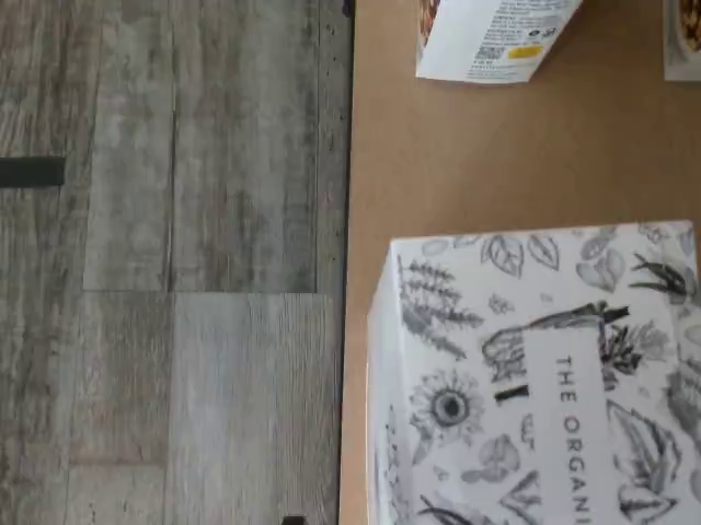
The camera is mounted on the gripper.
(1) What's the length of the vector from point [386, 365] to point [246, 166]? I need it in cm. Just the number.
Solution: 25.9
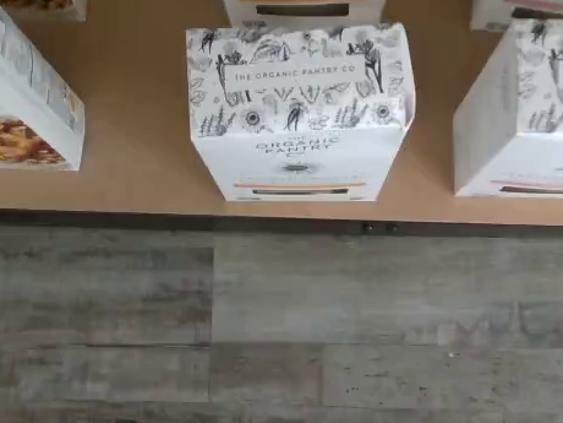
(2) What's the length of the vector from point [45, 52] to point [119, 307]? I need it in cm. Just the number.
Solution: 22.4
